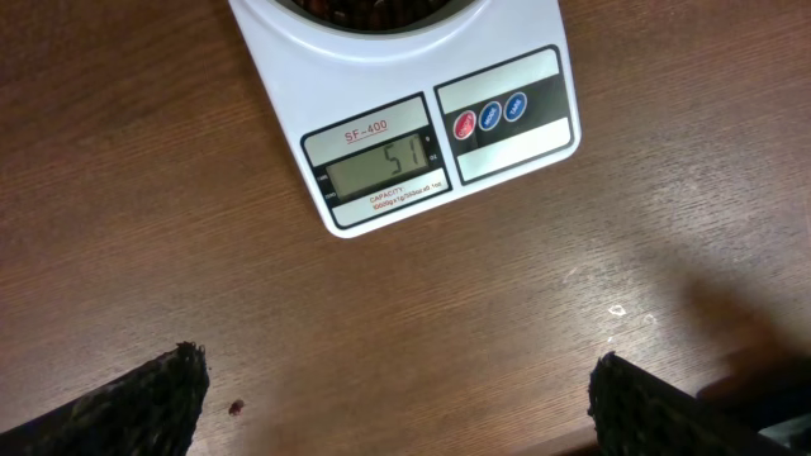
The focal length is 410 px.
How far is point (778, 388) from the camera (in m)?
0.31
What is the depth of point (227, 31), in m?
0.22
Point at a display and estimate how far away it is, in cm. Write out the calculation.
Location: (393, 160)
Edges: (333, 183), (423, 150)
Size in the image = sqrt((423 - 333)**2 + (183 - 150)**2) = 96 px
Actual size ~ 5.2 cm
Depth = focal length * actual size / size in the image = 410 * 5.2 / 96 = 22.2 cm
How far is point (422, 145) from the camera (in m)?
0.22
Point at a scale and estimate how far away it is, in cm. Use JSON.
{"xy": [426, 112], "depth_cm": 21.5}
